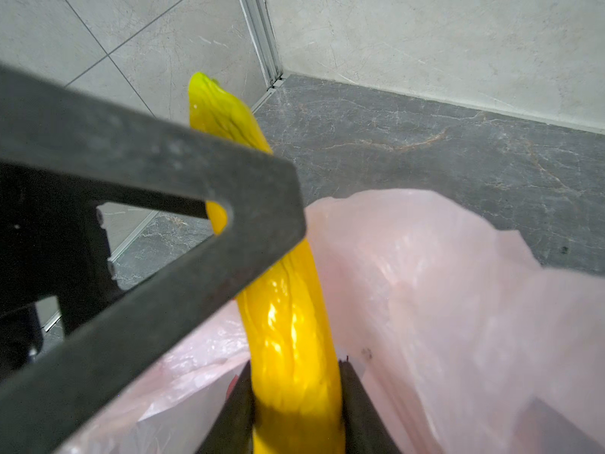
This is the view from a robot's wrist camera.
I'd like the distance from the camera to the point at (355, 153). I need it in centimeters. 40.0 centimeters
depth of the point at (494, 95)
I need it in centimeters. 38.4 centimeters
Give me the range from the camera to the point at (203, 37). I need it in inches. 18.6 inches
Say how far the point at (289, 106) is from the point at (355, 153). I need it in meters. 0.188 meters
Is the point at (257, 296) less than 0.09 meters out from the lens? yes
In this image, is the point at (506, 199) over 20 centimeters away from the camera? yes
